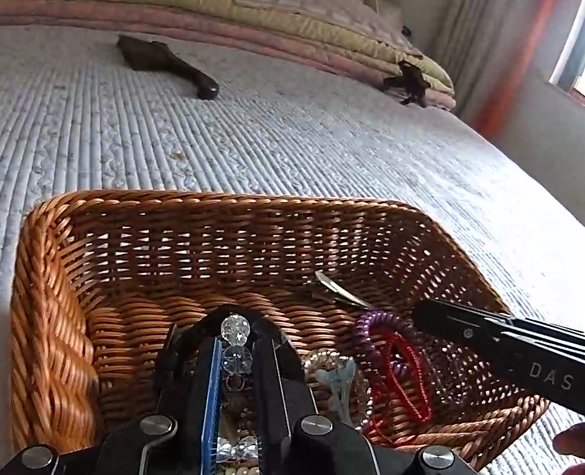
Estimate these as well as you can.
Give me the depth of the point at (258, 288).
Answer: around 25.3 centimeters
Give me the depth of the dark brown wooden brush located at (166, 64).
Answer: around 61.9 centimeters
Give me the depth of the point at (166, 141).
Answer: around 40.2 centimeters
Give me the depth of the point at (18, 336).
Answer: around 11.0 centimeters
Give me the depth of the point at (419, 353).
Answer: around 24.5 centimeters
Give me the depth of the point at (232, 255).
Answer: around 23.8 centimeters
